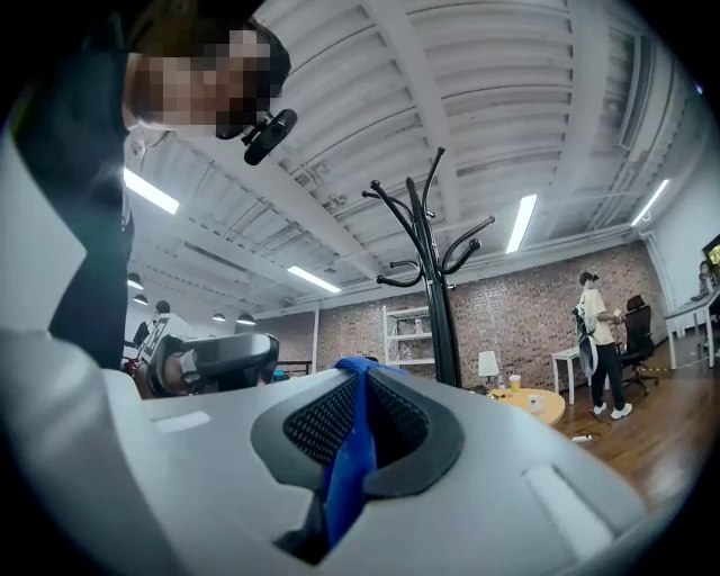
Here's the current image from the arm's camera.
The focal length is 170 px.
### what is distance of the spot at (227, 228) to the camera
I'd say 225.8 centimeters.

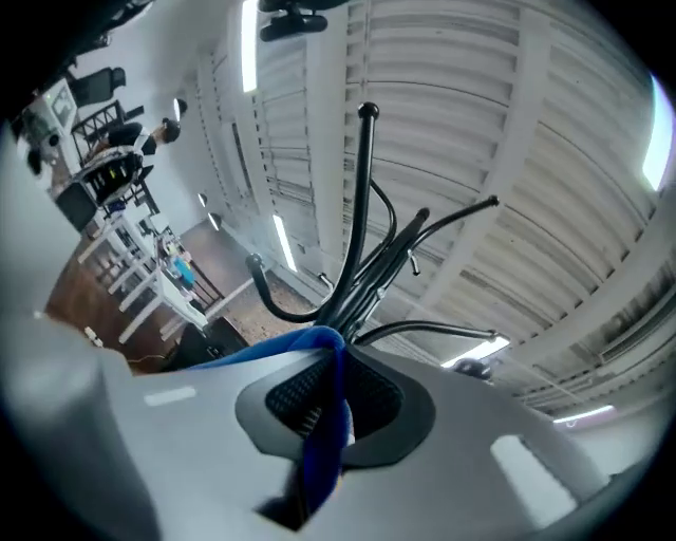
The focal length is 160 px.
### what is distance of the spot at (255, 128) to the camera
I'd say 205.0 centimeters.

